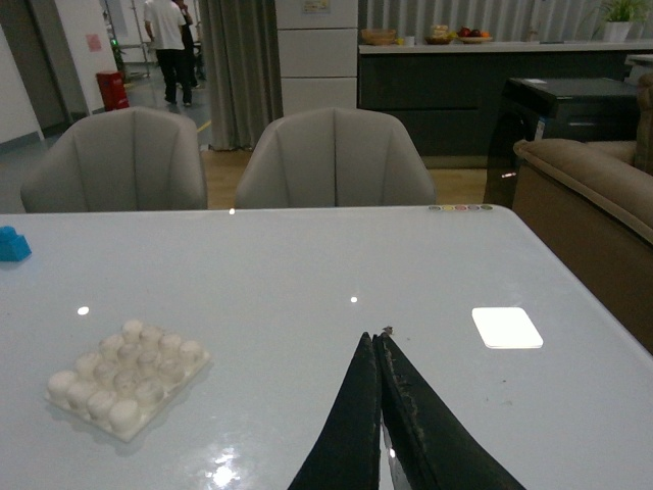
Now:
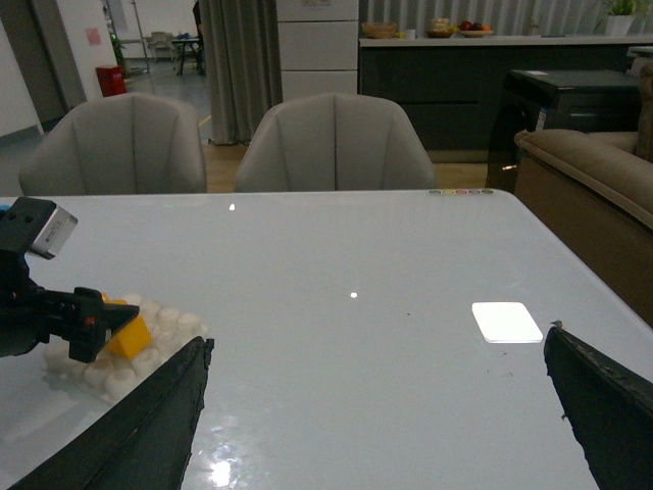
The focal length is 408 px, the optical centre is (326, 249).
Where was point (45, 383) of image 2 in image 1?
[48, 413]
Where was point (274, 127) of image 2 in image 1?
[274, 141]
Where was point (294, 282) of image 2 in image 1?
[294, 304]
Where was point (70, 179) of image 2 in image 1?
[72, 194]
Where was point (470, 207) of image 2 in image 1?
[469, 224]
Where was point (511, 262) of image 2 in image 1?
[509, 283]
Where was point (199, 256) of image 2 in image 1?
[200, 277]
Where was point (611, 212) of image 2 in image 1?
[610, 225]
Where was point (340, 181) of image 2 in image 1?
[340, 195]
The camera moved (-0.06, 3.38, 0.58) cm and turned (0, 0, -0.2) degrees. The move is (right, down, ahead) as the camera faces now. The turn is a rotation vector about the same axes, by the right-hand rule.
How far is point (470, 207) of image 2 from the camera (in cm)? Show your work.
Match in image 1: (469, 224)
Lens distortion: small
Corrected for the turn = (469, 224) rotated by (0, 0, 0.2) degrees = (469, 224)
Parallax in y = 224 − 207 = 17 px
Pixels from centre = 224 − 249 = -25 px
Depth = (focal length × move down − pixels from centre × move ahead) ÷ parallax = (408 × 3.38 − (-25) × 0.58) ÷ 17 = (1379.04 − (-14.5)) ÷ 17 = 1393.54 ÷ 17 = 82.0 cm
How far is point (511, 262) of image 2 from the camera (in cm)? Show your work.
Match in image 1: (509, 283)
Lens distortion: small
Corrected for the turn = (509, 283) rotated by (0, 0, 0.2) degrees = (509, 284)
Parallax in y = 284 − 262 = 22 px
Pixels from centre = 284 − 249 = 35 px
Depth = (focal length × move down − pixels from centre × move ahead) ÷ parallax = (408 × 3.38 − 35 × 0.58) ÷ 22 = (1379.04 − 20.3) ÷ 22 = 1358.74 ÷ 22 = 61.8 cm
